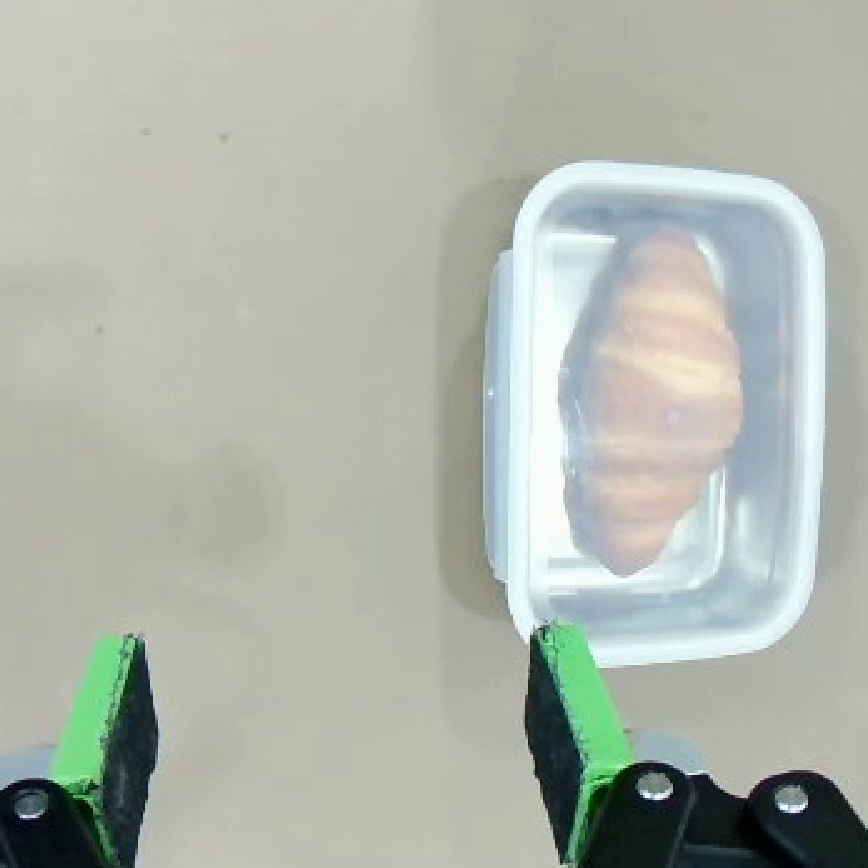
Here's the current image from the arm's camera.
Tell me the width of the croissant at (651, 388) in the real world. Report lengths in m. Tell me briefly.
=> The width across the croissant at (651, 388) works out to 0.079 m.
